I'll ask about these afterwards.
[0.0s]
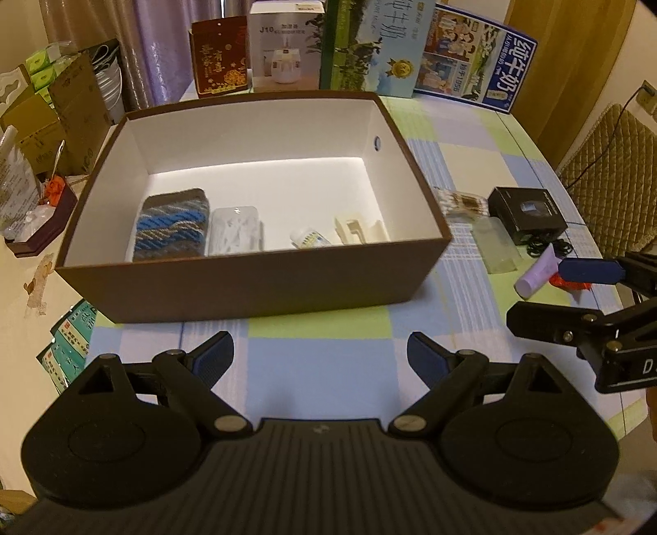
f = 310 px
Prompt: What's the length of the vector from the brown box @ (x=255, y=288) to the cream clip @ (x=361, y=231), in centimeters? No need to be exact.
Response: 15

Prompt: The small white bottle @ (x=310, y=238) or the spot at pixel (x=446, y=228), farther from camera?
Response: small white bottle @ (x=310, y=238)

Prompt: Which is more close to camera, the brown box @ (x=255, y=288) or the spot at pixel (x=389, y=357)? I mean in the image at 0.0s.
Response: brown box @ (x=255, y=288)

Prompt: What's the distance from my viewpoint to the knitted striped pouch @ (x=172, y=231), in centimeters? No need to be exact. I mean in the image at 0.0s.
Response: 32

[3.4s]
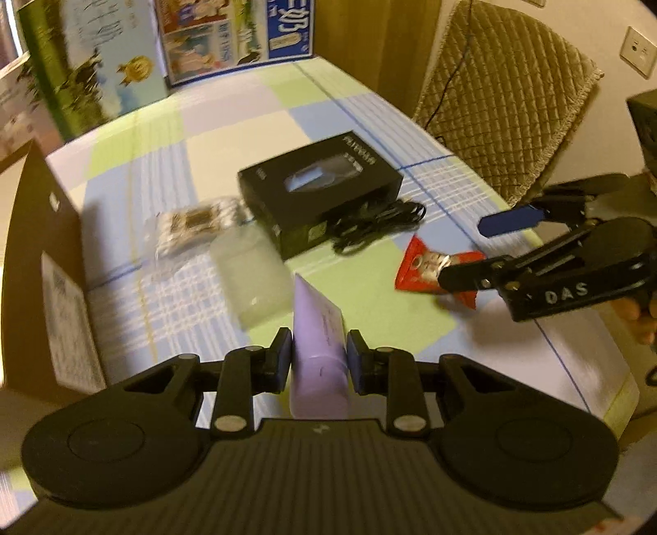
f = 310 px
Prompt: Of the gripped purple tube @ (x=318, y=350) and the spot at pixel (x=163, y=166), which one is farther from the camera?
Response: spot at pixel (x=163, y=166)

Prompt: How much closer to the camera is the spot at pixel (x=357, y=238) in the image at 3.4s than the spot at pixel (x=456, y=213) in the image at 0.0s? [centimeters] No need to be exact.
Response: 13

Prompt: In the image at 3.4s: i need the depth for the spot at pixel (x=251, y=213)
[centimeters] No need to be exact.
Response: 27

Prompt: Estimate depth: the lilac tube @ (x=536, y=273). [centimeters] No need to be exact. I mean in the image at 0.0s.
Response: 33

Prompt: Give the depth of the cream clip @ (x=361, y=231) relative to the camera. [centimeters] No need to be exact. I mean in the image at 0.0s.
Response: 34

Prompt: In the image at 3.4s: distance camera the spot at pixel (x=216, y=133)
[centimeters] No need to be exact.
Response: 35

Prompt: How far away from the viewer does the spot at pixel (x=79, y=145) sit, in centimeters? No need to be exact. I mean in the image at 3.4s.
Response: 35

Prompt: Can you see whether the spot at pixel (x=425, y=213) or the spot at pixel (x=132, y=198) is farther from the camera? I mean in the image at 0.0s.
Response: spot at pixel (x=132, y=198)

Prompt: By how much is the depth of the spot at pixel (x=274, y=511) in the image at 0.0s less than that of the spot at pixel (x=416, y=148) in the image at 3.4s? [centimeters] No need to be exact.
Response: 31

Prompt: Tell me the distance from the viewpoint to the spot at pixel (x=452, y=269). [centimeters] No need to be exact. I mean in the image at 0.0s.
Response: 35

